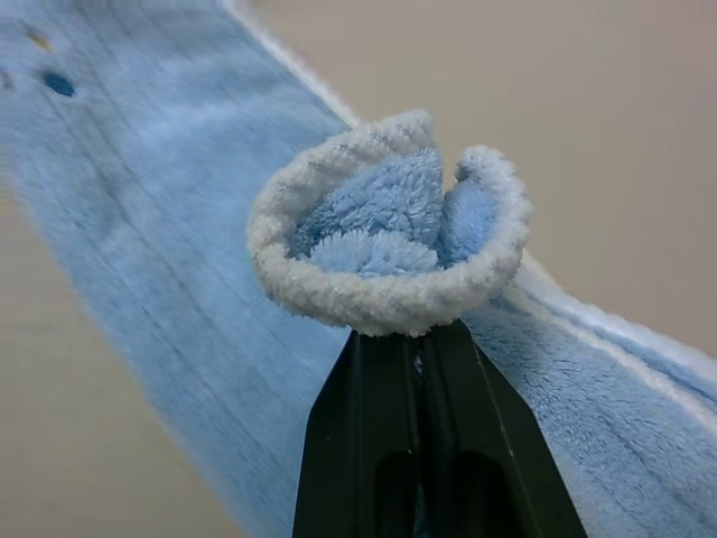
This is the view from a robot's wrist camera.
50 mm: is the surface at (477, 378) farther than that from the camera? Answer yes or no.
yes
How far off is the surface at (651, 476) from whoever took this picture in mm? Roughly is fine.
87
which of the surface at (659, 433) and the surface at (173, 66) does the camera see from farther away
surface at (173, 66)
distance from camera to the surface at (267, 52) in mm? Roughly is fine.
149
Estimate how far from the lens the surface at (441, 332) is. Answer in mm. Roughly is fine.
69
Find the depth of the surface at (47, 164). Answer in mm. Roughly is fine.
118
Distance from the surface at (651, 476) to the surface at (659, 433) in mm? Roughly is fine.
9
